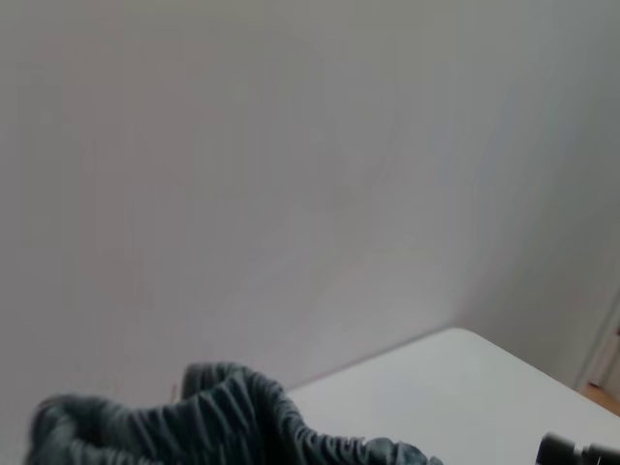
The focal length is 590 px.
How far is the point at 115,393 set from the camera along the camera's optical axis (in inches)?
16.83

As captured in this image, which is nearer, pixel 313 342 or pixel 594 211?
pixel 313 342

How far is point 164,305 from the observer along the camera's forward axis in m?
0.42

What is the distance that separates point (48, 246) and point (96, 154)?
6.0 cm

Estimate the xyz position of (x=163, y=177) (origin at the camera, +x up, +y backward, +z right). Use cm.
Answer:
(3.7, -37.7, -8.9)

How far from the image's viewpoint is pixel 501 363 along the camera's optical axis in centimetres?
68.6

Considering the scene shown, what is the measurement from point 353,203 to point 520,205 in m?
0.31

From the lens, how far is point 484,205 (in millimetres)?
669

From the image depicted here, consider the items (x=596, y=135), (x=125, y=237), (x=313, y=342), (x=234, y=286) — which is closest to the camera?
(x=125, y=237)

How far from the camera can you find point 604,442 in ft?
1.92

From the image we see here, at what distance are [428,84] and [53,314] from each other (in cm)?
35.2

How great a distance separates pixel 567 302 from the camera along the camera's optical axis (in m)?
0.99

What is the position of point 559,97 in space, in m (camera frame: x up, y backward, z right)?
(0.157, -0.677, 0.292)

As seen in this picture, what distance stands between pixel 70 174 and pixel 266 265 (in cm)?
18.3

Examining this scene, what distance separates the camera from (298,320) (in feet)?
1.75

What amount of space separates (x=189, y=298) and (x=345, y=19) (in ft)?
0.76

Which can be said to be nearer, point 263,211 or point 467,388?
point 263,211

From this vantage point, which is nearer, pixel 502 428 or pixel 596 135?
pixel 502 428

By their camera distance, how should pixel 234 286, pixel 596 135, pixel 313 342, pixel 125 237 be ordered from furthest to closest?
1. pixel 596 135
2. pixel 313 342
3. pixel 234 286
4. pixel 125 237

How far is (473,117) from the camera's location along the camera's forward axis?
0.58 metres

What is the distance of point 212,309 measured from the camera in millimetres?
456

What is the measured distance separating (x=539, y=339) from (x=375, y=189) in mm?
587

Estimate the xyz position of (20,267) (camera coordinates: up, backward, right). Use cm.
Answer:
(-1.9, -33.9, -16.0)
